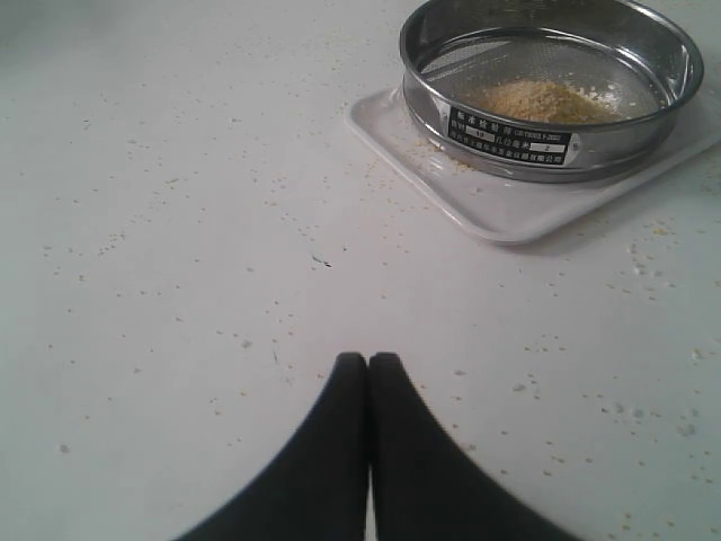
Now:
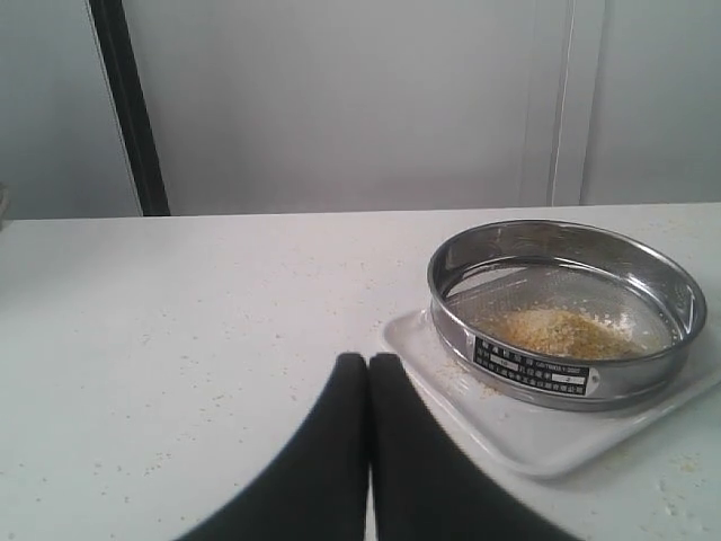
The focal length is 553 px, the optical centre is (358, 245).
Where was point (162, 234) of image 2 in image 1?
[94, 15]
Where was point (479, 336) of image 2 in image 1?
[454, 105]
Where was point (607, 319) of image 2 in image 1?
[593, 92]
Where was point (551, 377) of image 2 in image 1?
[529, 146]
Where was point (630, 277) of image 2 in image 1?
[622, 48]
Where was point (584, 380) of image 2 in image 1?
[563, 148]
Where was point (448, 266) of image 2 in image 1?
[423, 41]
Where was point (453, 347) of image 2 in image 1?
[426, 123]
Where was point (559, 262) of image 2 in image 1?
[546, 33]
